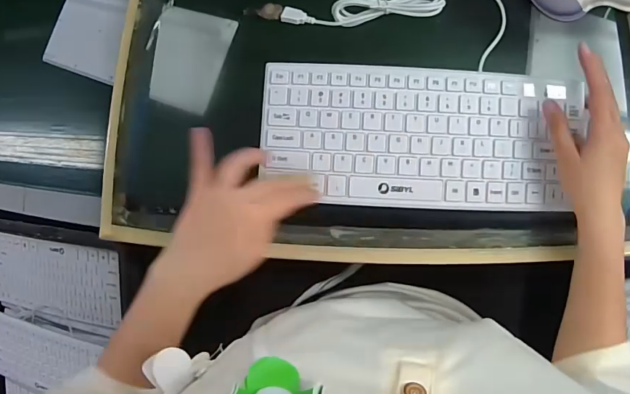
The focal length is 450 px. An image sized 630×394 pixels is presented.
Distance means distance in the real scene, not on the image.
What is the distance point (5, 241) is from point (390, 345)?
0.64 meters

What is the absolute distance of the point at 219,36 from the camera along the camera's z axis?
0.52m

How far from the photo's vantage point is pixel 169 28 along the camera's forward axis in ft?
1.60

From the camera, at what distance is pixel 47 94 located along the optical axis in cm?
144.6

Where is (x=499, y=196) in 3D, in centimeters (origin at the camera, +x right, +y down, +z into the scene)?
(16.3, 0.2, 37.7)

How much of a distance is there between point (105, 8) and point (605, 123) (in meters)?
0.63

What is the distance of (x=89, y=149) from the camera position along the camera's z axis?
1.816 ft

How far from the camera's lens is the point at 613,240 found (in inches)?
12.74

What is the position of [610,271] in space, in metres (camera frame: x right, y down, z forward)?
(0.253, 0.074, 0.326)

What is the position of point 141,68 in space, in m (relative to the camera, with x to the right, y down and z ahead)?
(-0.196, -0.138, 0.461)

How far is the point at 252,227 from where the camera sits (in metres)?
0.35

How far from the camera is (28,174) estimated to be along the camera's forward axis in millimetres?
575

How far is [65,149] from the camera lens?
0.56m

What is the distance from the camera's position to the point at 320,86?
0.39m
